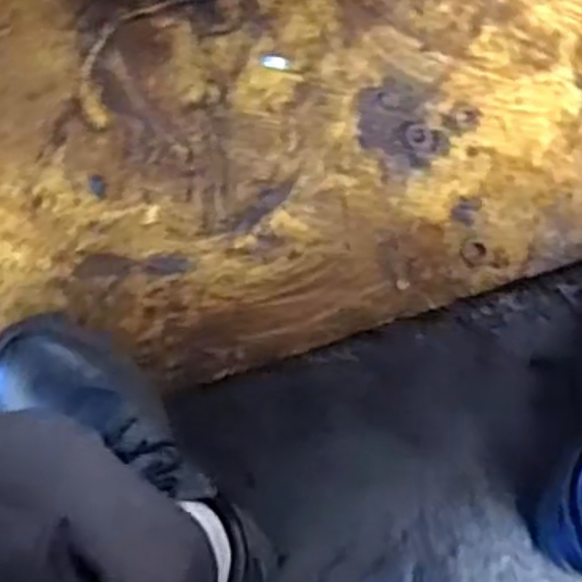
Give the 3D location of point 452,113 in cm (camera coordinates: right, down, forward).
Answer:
(13.3, -14.6, 73.0)

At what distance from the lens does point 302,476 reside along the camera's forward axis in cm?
73.0

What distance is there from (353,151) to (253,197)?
0.089 m

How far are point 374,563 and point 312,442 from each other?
0.108m

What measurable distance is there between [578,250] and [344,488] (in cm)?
27.3

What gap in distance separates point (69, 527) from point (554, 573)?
45.5 centimetres

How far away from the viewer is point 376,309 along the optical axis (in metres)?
0.727

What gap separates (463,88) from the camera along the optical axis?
28.76 inches

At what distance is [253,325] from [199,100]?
0.606ft

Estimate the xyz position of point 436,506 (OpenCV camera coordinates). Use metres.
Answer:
(0.118, 0.173, 0.734)

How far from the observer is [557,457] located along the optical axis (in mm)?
733

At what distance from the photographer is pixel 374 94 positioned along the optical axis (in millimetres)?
728

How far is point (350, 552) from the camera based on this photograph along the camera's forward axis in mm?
730

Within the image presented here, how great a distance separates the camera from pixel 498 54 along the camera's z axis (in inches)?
29.15

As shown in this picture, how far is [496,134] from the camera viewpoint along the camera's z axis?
732 millimetres

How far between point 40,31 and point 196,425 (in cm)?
33.4

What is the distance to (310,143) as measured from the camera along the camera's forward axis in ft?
2.395

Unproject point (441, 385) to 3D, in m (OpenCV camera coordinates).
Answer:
(0.123, 0.076, 0.733)
